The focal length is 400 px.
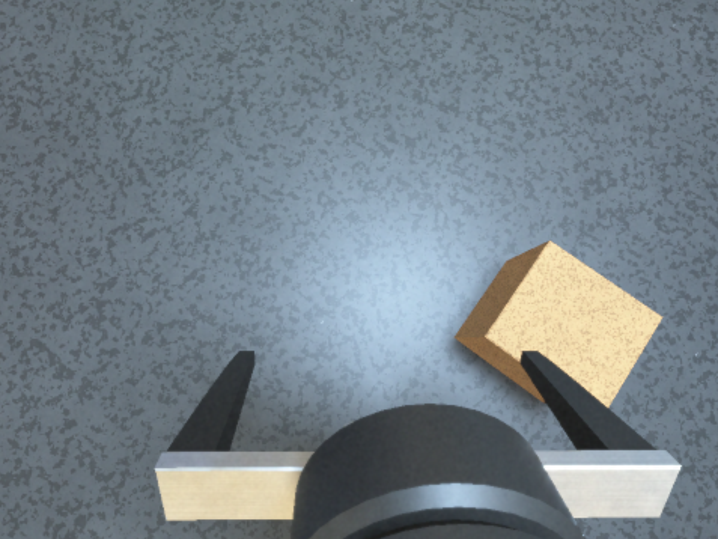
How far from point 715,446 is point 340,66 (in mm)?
387

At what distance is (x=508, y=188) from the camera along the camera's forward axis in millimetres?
311

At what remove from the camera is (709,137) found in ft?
1.070

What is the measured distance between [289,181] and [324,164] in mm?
30

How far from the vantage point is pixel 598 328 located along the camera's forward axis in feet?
0.757

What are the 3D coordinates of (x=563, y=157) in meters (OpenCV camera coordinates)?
(0.158, -0.087, 0.318)

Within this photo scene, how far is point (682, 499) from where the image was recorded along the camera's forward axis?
278mm

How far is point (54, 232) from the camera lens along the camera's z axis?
0.947 ft

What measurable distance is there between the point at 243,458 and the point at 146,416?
0.211 metres

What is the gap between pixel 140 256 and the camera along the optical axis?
0.289m

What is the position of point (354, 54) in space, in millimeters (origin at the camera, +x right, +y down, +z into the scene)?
(-4, -175, 325)

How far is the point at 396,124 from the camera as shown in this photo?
316 mm

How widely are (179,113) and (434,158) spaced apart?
0.203 meters

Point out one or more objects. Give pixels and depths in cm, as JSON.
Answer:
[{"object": "box", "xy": [559, 321], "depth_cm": 23.1}]

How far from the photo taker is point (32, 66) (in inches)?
12.22
